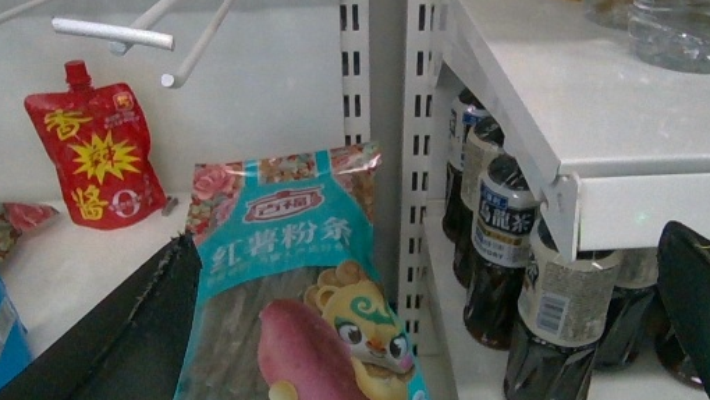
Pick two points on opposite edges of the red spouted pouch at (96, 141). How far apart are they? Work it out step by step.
Real size ~ 17.2 cm
Edge pixels: (65, 64), (130, 223)
Size in the image = sqrt((130 - 65)**2 + (223 - 64)**2) = 172 px
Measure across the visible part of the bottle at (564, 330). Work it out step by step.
Real size ~ 5.4 cm
Edge pixels: (517, 319), (597, 338)
Size in the image = sqrt((597 - 517)**2 + (338 - 319)**2) = 82 px
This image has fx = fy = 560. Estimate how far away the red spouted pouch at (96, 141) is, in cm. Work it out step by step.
Distance from the camera = focal length * real size / size in the image = 560 * 17.2 / 172 = 56.0 cm
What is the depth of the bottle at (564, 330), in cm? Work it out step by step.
Distance from the camera = focal length * real size / size in the image = 560 * 5.4 / 82 = 36.9 cm
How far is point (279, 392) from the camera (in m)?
0.350
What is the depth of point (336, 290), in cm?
42.4
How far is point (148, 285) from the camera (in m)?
0.082
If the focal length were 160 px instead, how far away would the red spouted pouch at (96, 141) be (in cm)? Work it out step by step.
Distance from the camera = focal length * real size / size in the image = 160 * 17.2 / 172 = 16.0 cm
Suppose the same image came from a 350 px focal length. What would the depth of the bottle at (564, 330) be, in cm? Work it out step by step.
Distance from the camera = focal length * real size / size in the image = 350 * 5.4 / 82 = 23.0 cm
